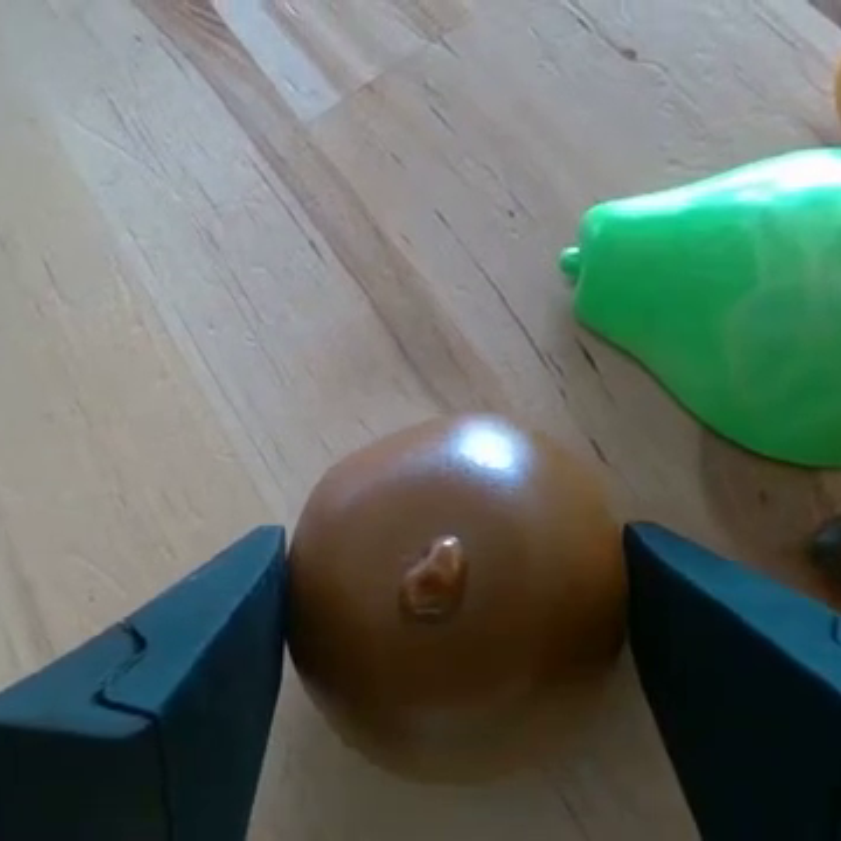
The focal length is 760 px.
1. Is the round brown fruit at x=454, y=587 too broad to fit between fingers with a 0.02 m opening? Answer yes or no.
Yes.
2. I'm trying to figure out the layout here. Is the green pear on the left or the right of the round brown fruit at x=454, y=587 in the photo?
Right.
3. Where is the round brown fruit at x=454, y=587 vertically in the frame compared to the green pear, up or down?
Down.
